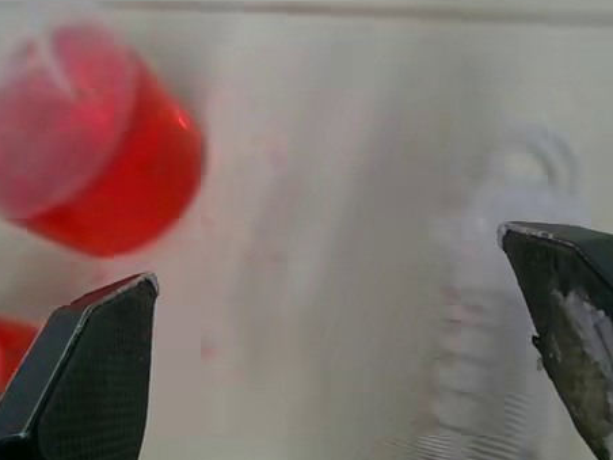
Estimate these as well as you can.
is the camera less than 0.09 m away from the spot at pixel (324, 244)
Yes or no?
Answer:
no
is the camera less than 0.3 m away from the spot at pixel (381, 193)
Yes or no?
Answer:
yes
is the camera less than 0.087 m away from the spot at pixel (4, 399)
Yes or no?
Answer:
yes
